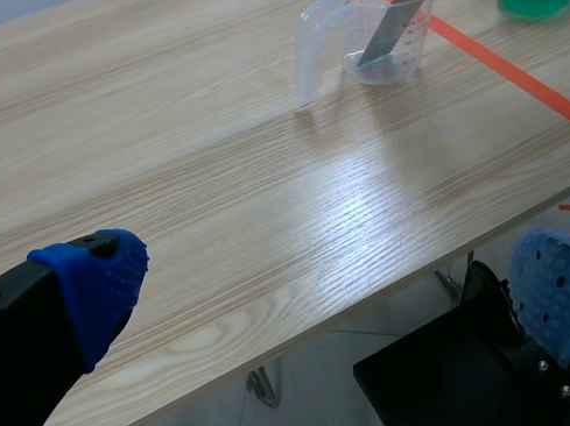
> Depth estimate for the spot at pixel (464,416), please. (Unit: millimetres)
About 450 mm.
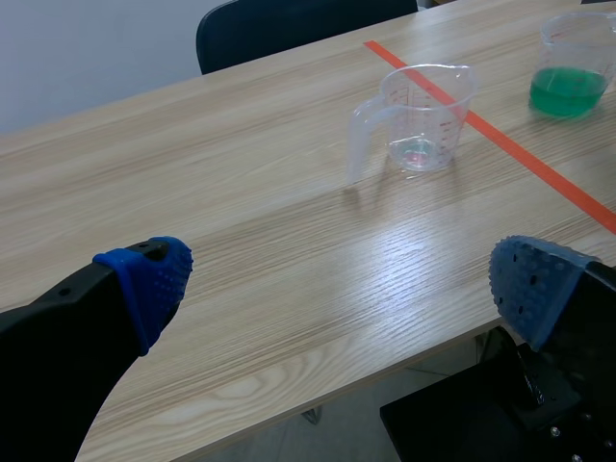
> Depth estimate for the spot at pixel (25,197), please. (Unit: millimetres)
About 485 mm.
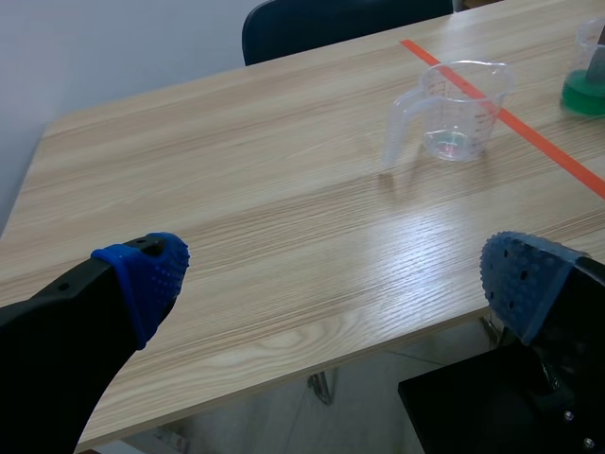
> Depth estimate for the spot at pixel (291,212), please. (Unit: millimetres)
About 416 mm.
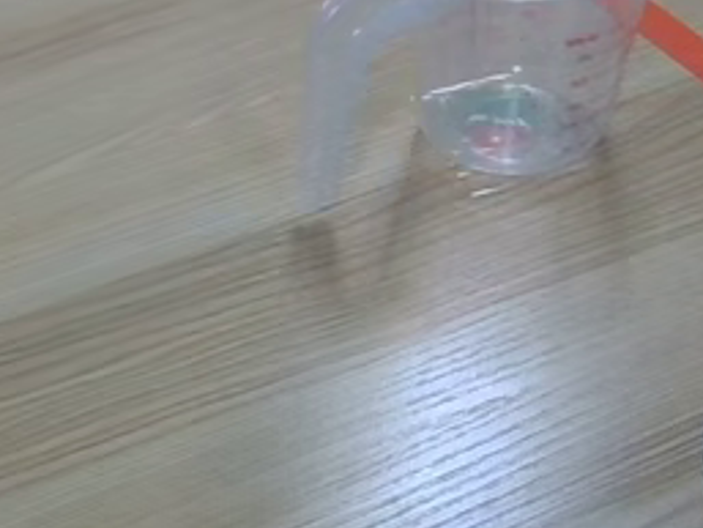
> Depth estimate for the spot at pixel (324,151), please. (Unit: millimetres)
About 409 mm.
